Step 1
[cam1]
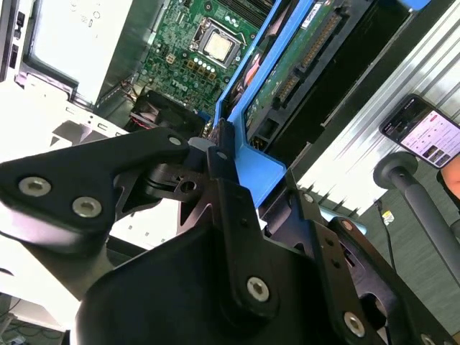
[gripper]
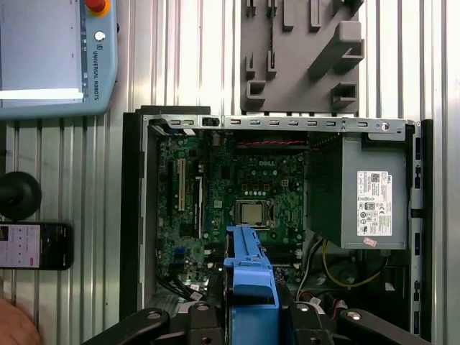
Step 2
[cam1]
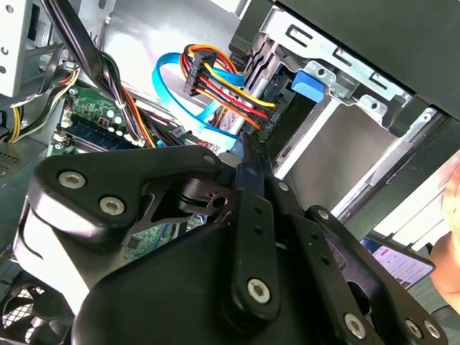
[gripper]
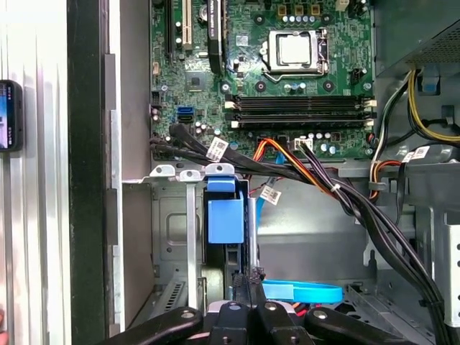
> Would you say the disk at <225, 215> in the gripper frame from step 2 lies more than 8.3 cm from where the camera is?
Yes.
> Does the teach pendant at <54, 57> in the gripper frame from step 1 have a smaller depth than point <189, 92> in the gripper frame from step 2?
No.
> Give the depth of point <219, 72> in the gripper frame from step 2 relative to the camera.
Roughly 29 cm.
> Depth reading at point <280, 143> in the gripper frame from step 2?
Roughly 30 cm.
